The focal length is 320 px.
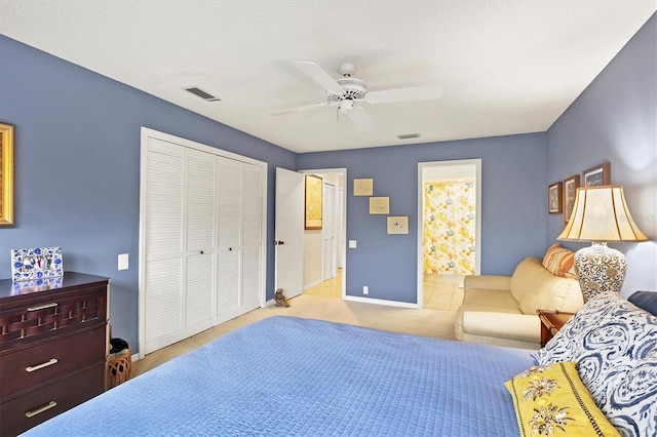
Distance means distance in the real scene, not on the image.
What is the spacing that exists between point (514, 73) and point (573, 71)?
1.39 feet

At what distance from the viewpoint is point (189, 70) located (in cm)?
248

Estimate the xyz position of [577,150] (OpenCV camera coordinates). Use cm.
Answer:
(232, -64, 301)

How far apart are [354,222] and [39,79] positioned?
3934mm

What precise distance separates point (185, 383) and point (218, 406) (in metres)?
0.23

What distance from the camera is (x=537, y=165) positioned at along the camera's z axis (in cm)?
416

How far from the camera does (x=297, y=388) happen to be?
1.22m

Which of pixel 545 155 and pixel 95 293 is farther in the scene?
pixel 545 155

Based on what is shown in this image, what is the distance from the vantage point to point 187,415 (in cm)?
103

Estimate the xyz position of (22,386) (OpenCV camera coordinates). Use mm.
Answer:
(-1648, 903, 1737)

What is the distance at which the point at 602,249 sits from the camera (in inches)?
74.9

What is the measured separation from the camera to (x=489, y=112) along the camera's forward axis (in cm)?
337

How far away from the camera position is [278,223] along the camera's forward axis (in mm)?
4855

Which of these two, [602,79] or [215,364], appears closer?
[215,364]

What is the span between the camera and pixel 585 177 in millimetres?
2756

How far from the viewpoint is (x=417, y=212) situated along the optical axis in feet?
15.6

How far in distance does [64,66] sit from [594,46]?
3.66m

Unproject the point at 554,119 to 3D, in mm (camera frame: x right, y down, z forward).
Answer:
(2528, -1106, 3607)

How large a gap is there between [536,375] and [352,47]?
202cm

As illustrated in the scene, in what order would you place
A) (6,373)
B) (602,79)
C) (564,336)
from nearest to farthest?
1. (564,336)
2. (6,373)
3. (602,79)

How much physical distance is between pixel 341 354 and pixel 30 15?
2514 millimetres

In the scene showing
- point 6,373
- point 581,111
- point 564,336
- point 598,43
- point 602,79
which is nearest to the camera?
point 564,336
